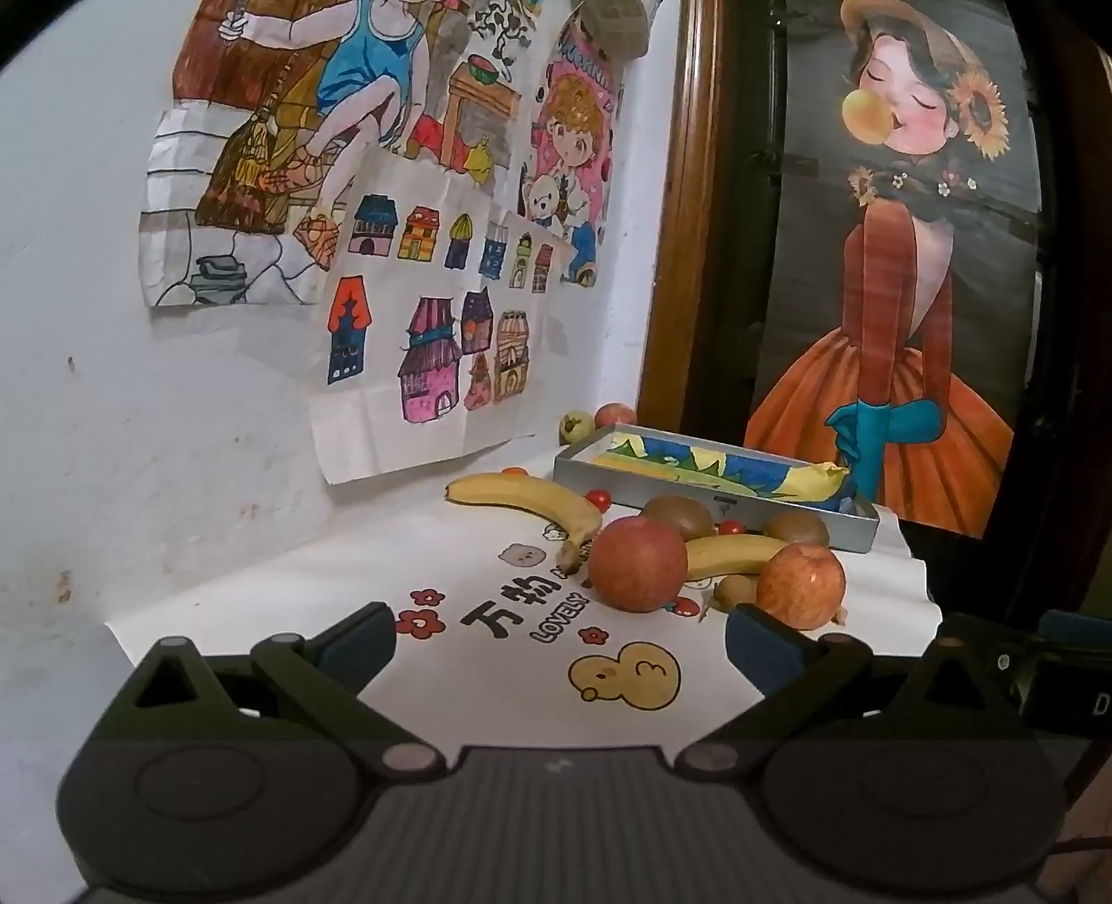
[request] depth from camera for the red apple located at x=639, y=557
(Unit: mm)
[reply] 329 mm.
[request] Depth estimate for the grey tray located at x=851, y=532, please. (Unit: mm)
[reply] 461 mm.
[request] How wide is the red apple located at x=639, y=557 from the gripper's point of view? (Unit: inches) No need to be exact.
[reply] 3 in.
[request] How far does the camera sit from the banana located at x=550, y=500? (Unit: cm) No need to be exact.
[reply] 47 cm.
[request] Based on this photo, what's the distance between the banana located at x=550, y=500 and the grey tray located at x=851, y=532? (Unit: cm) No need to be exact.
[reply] 31 cm.
